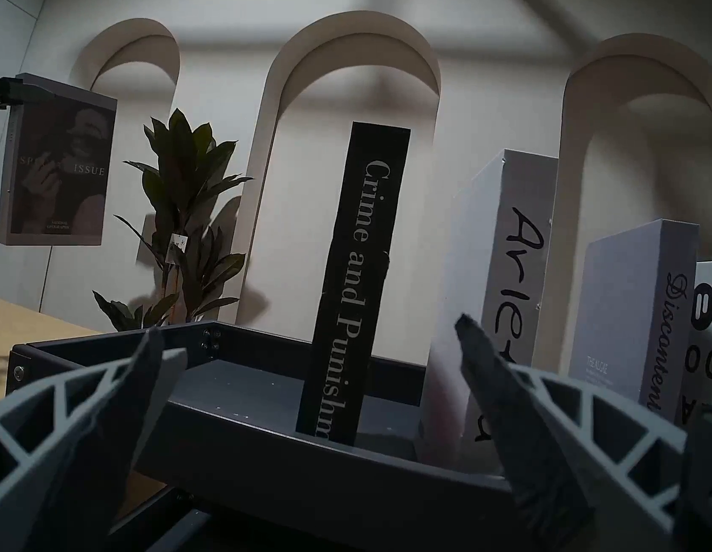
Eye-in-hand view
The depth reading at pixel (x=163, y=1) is 1.9 m.
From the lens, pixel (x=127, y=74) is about 2.2 m away.
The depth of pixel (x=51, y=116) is 0.6 m.
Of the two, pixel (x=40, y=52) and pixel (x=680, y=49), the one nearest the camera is pixel (x=680, y=49).
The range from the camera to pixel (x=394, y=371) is 0.6 m.
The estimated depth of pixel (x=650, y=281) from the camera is 0.3 m.
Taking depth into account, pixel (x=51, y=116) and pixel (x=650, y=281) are 0.8 m apart.
